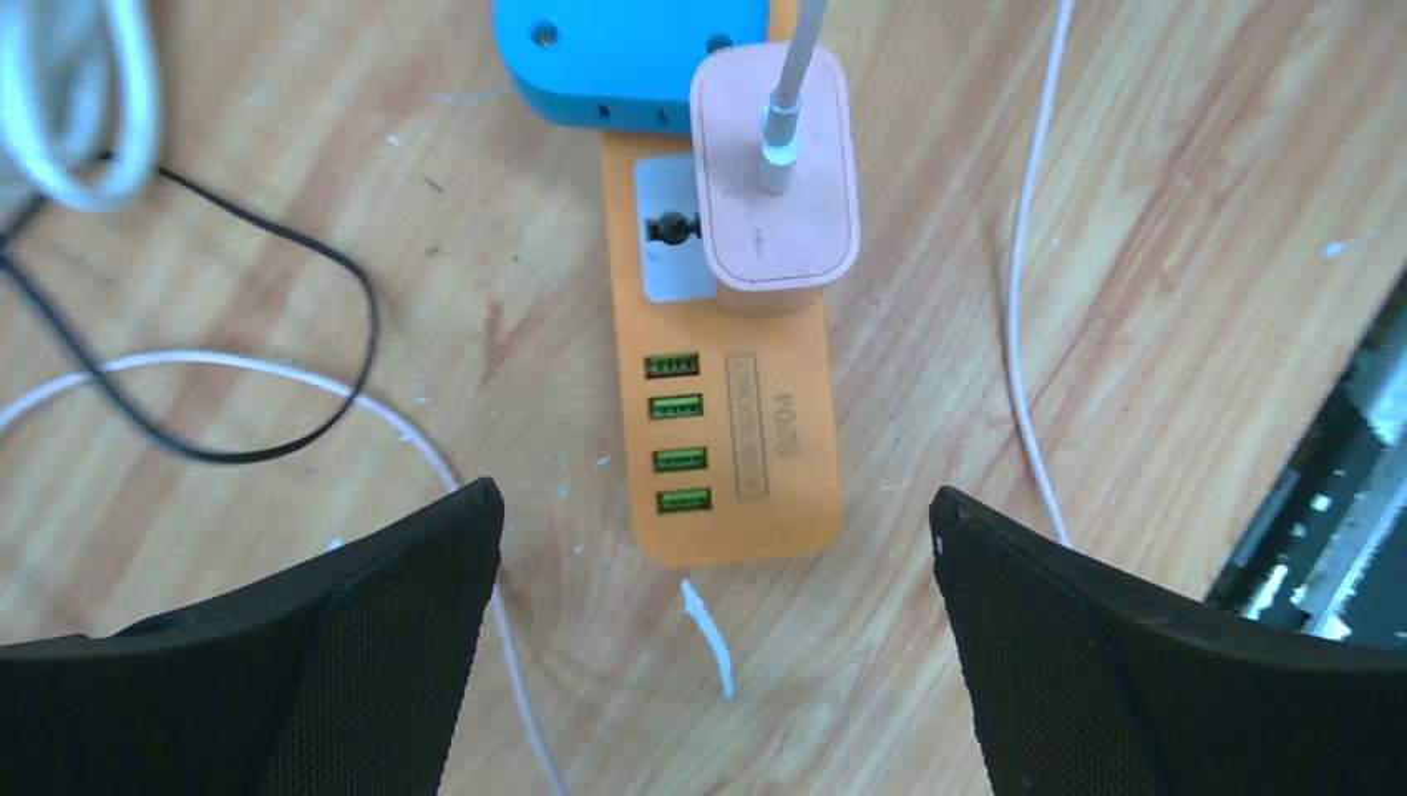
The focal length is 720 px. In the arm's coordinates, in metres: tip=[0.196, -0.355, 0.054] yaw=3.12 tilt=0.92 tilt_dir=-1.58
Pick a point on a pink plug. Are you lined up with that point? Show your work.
Pink plug: pixel (778, 191)
Spot straight below the gripper: (714, 489)
Gap right in the picture ≈ 0.012 m
Gap up in the picture ≈ 0.053 m
Picture right, in the arm's axes = (cos(yaw), sin(yaw)) = (cos(3.12), sin(3.12)) = (-1.000, 0.022)
Picture up, in the arm's axes = (-sin(yaw), cos(yaw)) = (-0.022, -1.000)
Move = gap right × picture right + gap up × picture up = 0.012 × (-1.000, 0.022) + 0.053 × (-0.022, -1.000) = (-0.013, -0.053) m
Target = tip + move = (0.196, -0.355) + (-0.013, -0.053) = (0.183, -0.408) m
Length of the move = √((-0.013)² + (-0.053)²) = 0.055 m
Lined up (within 0.02 m)? 0.055 ≥ 0.02, so no
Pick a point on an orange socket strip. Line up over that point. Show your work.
Orange socket strip: pixel (725, 373)
Spot straight below the gripper: (714, 489)
Gap right in the picture ≈ 0.002 m
Gap up in the picture ≈ 0.026 m
Picture right, in the arm's axes = (cos(yaw), sin(yaw)) = (cos(3.12), sin(3.12)) = (-1.000, 0.022)
Picture up, in the arm's axes = (-sin(yaw), cos(yaw)) = (-0.022, -1.000)
Move = gap right × picture right + gap up × picture up = 0.002 × (-1.000, 0.022) + 0.026 × (-0.022, -1.000) = (-0.003, -0.026) m
Target = tip + move = (0.196, -0.355) + (-0.003, -0.026) = (0.193, -0.381) m
Length of the move = √((-0.003)² + (-0.026)²) = 0.026 m
Lined up already (within 0.02 m)? 0.026 ≥ 0.02, so no
